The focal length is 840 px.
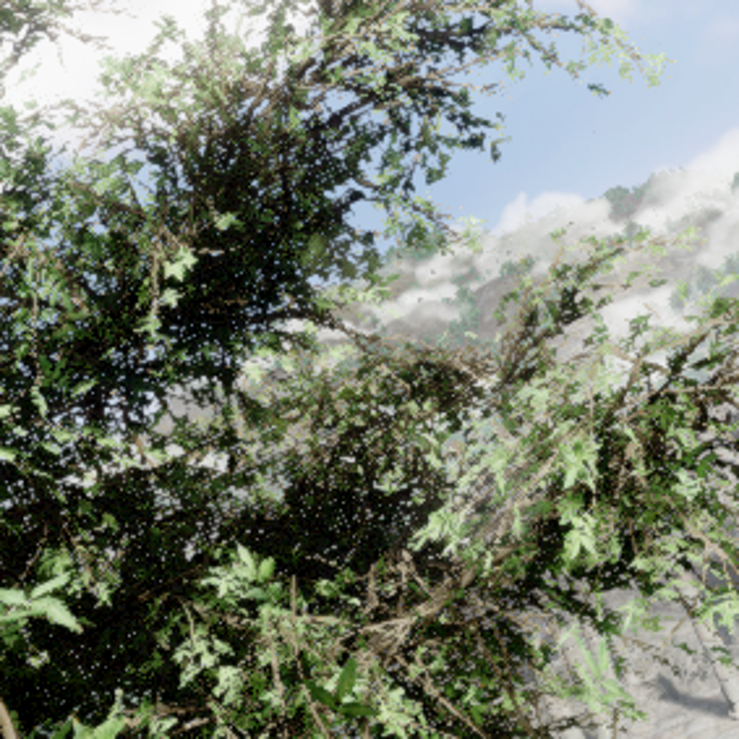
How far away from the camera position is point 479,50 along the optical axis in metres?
4.43

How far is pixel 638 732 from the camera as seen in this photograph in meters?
23.1

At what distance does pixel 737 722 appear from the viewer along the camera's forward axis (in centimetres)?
2068

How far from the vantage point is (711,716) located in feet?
71.9

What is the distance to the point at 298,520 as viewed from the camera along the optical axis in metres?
6.69

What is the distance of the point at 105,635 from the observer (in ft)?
14.4

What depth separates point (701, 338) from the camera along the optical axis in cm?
334

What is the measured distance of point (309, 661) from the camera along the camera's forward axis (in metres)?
3.35
